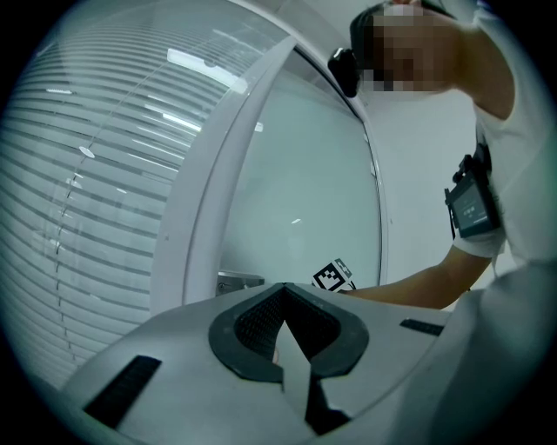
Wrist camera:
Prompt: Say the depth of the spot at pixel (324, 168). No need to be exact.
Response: ~43cm

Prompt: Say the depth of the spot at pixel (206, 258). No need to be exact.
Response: ~14cm

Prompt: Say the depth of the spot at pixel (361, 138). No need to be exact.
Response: ~81cm

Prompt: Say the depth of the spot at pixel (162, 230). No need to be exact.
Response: ~11cm

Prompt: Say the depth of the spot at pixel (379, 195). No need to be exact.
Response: ~80cm

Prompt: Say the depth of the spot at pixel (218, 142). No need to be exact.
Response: ~15cm

